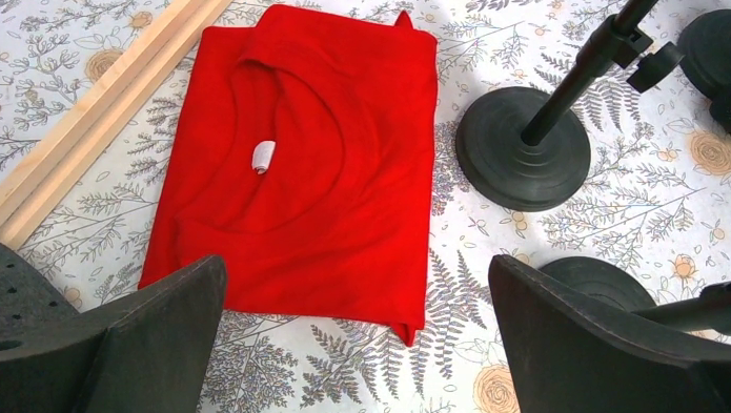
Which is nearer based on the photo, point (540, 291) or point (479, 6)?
point (540, 291)

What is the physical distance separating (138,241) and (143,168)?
0.06 m

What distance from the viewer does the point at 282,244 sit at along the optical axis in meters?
0.32

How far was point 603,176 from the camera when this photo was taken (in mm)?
377

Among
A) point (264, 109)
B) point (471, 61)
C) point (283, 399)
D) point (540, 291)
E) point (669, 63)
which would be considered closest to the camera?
point (540, 291)

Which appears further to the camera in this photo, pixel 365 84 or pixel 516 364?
pixel 365 84

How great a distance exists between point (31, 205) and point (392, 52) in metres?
0.29

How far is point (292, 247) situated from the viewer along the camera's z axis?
0.32 m

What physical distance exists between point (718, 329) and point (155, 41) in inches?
15.91

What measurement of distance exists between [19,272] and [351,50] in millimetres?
275

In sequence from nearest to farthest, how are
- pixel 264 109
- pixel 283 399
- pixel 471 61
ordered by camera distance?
pixel 283 399, pixel 264 109, pixel 471 61

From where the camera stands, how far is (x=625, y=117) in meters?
0.40

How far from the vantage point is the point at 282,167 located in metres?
0.33

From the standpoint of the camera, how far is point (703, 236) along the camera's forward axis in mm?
363

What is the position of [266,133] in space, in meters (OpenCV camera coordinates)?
(-0.076, -0.056, 0.347)

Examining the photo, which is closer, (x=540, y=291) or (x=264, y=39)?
(x=540, y=291)

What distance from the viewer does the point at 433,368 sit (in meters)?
0.31

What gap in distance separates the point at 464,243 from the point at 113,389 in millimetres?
294

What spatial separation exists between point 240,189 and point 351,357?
0.14 m

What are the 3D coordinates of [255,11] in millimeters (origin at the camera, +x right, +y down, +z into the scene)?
(-102, -182, 416)

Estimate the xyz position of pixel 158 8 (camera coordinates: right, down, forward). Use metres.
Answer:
(-0.190, -0.181, 0.410)

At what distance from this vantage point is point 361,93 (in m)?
0.35

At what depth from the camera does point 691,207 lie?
1.220 ft
